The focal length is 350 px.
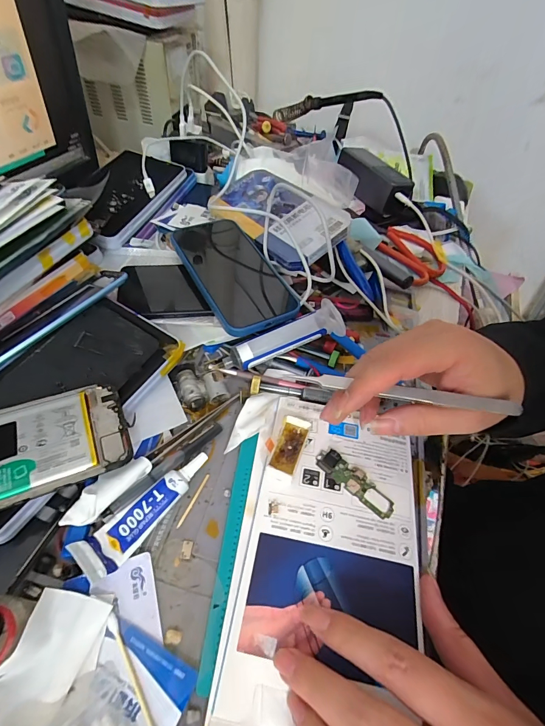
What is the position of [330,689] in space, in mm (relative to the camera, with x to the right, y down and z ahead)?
(29, 161, 170)

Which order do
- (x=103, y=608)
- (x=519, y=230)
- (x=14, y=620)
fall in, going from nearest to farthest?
(x=14, y=620)
(x=103, y=608)
(x=519, y=230)

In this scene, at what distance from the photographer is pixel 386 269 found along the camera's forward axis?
1.376ft

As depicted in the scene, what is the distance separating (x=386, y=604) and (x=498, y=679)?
6.2 centimetres

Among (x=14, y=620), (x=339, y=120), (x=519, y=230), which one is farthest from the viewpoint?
(x=519, y=230)

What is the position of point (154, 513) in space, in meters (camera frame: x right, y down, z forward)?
(-0.082, 0.105, 0.240)

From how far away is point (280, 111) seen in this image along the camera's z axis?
2.394ft

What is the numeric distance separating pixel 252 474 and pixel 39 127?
1.399ft

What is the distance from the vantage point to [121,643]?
20.1 cm

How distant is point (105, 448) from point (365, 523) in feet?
0.62

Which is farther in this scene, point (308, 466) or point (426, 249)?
point (426, 249)

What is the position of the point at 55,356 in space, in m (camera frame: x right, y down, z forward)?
(-0.174, -0.005, 0.277)

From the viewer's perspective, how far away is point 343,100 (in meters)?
0.64

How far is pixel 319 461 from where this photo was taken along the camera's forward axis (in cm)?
27.1

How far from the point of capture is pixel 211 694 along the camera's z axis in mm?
189

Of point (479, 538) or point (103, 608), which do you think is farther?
point (479, 538)

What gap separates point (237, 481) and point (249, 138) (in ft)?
1.96

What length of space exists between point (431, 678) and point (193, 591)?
0.461 ft

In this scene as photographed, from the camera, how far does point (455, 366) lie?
223 mm

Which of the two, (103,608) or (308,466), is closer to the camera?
(103,608)

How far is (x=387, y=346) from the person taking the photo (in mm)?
243

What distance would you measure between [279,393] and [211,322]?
99 mm

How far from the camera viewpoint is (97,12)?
1.563ft
